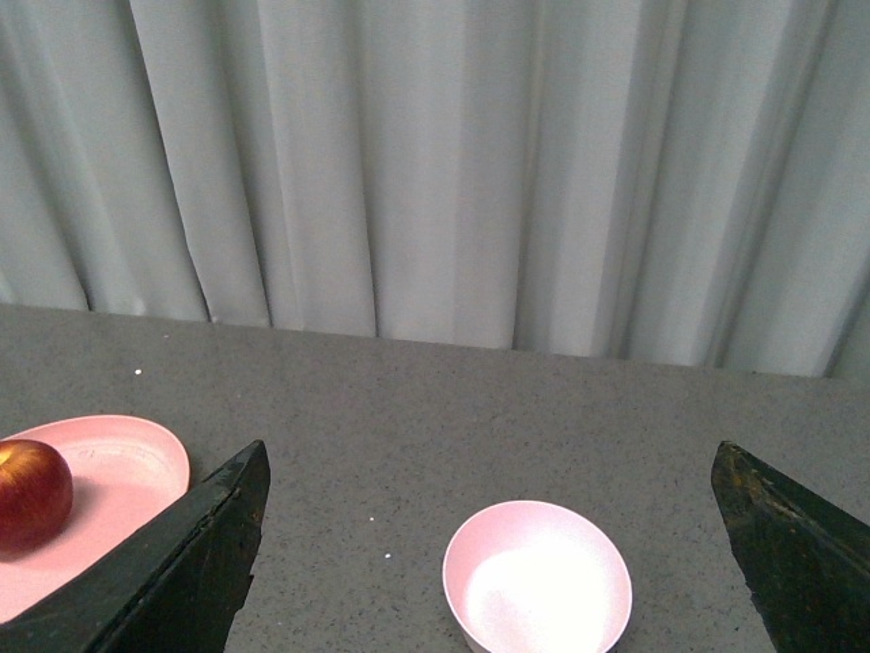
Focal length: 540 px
Which way should the apple be pushed to move it toward the nearest side edge of the photo, right or left? Answer: left
Gust hitting the apple on its outward-facing side: would it move right or left in the photo? Answer: right
